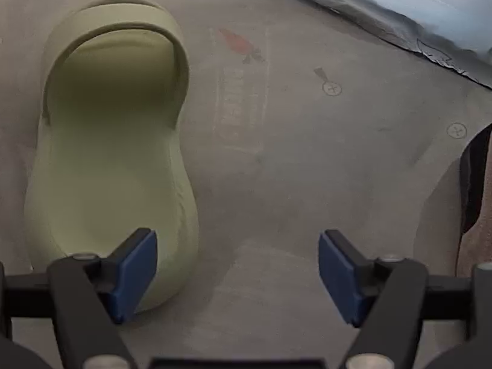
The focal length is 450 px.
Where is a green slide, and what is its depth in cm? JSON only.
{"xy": [110, 175], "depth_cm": 25.3}
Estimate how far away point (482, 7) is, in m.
0.48
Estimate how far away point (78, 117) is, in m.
0.27
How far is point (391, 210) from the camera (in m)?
0.33
